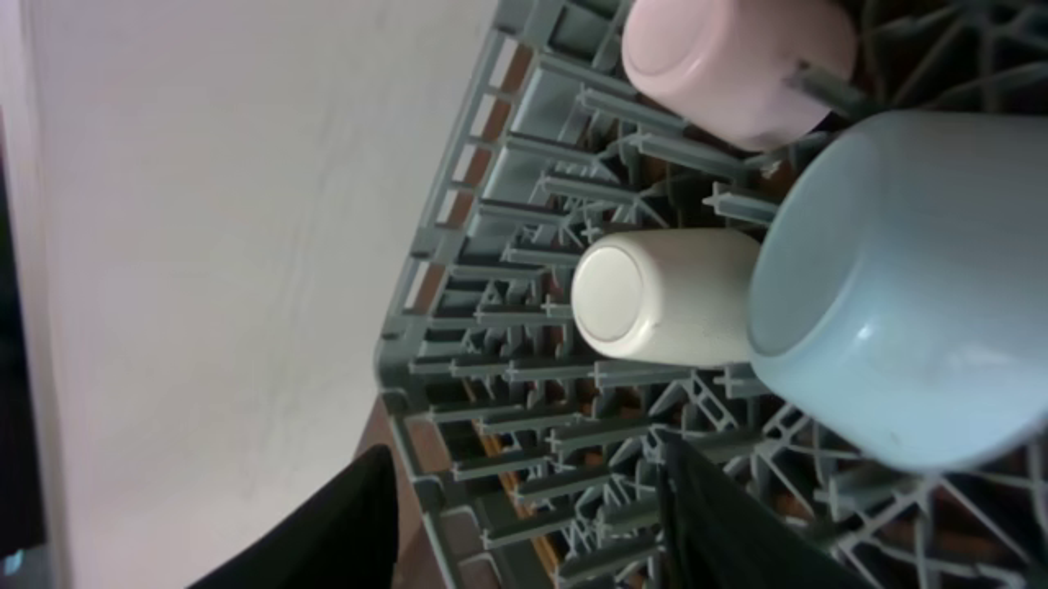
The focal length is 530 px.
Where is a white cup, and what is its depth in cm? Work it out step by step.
Pixel: (660, 285)
Endpoints: (665, 231), (665, 362)
Size in the image = 362 − 231 = 131 px
Physical size ≈ 6.0 cm
Distance from the camera = focal length × physical size ÷ size in the image = 530 × 6.0 ÷ 131 = 24.3 cm
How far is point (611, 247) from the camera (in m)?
0.24
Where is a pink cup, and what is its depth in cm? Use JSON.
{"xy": [714, 51], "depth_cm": 20.6}
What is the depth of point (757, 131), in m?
0.25
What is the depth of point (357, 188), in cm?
53.4
